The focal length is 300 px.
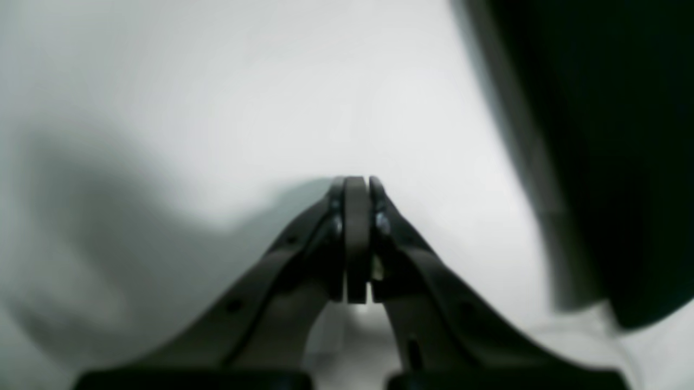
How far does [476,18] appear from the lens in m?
0.120

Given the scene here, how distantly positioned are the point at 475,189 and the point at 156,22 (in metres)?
0.157

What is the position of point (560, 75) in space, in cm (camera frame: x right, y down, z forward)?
(8.4, -5.0, 11.9)

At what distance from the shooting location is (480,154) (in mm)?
126

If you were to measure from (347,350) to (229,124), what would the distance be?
115 mm

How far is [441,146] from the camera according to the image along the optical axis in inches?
4.95

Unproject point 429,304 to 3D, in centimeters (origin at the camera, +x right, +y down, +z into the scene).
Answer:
(1.7, 2.4, 6.7)

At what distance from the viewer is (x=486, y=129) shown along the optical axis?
0.410 feet

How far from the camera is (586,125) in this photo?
0.398 feet

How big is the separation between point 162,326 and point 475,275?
0.485ft

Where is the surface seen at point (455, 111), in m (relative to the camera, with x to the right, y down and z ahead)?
(0.043, -0.037, 0.124)

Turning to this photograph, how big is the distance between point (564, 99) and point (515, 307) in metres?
0.091

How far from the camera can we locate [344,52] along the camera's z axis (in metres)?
0.123

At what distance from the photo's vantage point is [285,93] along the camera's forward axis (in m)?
0.126

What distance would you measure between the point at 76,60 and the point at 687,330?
301mm

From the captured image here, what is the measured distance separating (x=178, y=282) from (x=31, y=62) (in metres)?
0.123

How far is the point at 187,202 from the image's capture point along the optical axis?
13.3cm

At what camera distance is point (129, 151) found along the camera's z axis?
5.27 inches
